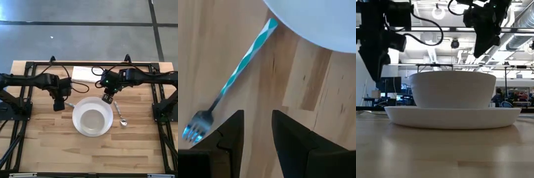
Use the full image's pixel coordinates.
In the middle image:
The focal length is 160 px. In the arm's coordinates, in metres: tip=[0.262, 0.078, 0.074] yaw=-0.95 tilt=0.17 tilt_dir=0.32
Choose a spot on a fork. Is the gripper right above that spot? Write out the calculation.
Fork: at (230, 84)
Spot straight below the gripper: (251, 92)
Offset right in the picture ≈ -0.025 m
Offset up in the picture ≈ 0.012 m
Picture right, in the arm's axes = (cos(yaw), sin(yaw)) = (cos(-0.95), sin(-0.95)) = (0.582, -0.813)
Picture up, in the arm's axes = (-sin(yaw), cos(yaw)) = (0.813, 0.582)
Move = offset right * picture right + offset up * picture up = -0.025 * (0.582, -0.813) + 0.012 * (0.813, 0.582) = (-0.005, 0.027) m
New position = tip + move = (0.262, 0.078) + (-0.005, 0.027) = (0.257, 0.105) m
Length of the move = sqrt((-0.005)^2 + 0.027^2) = 0.027 m
Lined up (within 0.02 m)? 0.027 >= 0.02, so no
